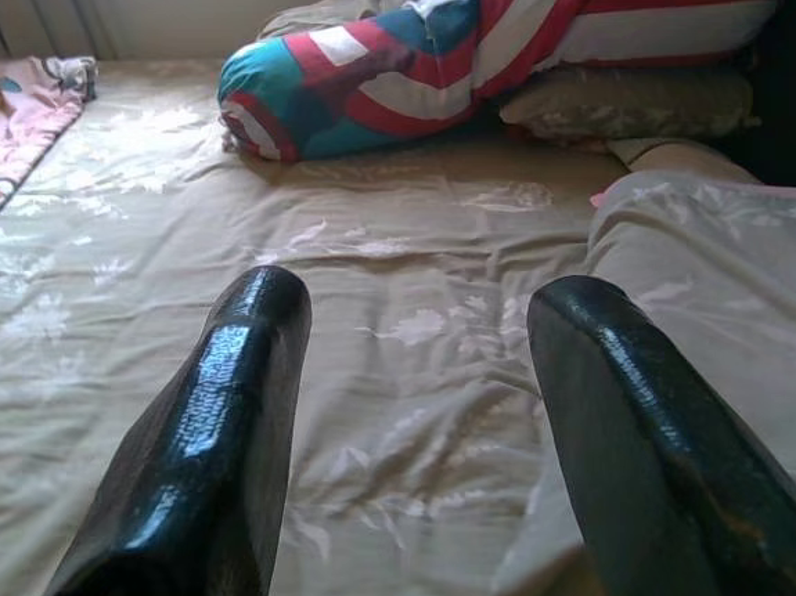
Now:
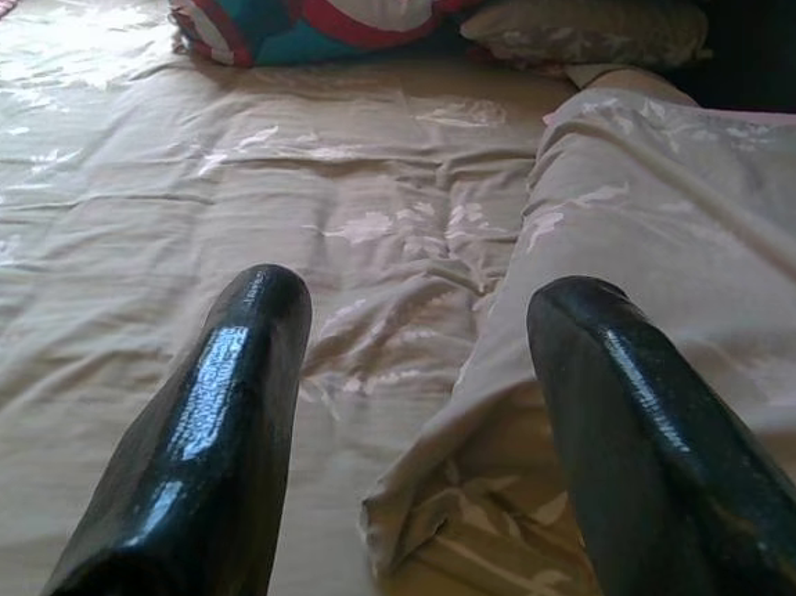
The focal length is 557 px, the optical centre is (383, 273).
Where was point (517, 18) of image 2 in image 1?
[556, 101]
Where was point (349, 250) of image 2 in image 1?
[403, 353]
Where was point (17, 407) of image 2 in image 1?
hidden
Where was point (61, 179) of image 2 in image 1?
[122, 289]
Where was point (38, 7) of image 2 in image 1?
[100, 115]
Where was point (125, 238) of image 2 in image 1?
[183, 350]
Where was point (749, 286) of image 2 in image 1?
out of view
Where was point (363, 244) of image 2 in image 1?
[417, 345]
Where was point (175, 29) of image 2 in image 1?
[224, 130]
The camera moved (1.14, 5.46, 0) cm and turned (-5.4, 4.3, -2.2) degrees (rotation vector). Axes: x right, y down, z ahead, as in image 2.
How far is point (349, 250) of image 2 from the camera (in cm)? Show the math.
Match in image 1: (403, 353)
Lens distortion: small
Without the rotation = (403, 353) rotated by (5.4, -4.3, 2.2) degrees = (359, 300)
Shift in y = 300 - 250 = 50 px
Pixels from centre = 300 - 273 = 27 px
Depth = (focal length * move down - pixels from centre * move ahead) / shift = (557 * 5.46 - 27 * 0) / 50 = (3041.22 - 0) / 50 = 3041.22 / 50 = 60.8 cm
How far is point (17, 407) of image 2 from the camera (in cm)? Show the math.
Match in image 1: hidden, so can't triangulate
Estimated depth ≈ 42.0 cm
